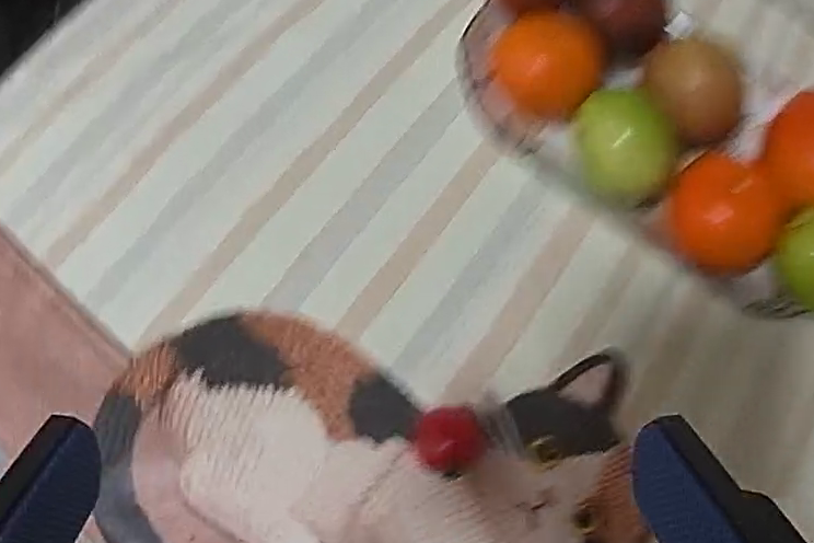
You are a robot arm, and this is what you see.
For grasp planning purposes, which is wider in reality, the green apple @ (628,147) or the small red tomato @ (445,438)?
the green apple
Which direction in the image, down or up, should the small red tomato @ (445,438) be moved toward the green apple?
up
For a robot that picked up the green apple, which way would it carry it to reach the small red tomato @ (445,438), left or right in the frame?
left
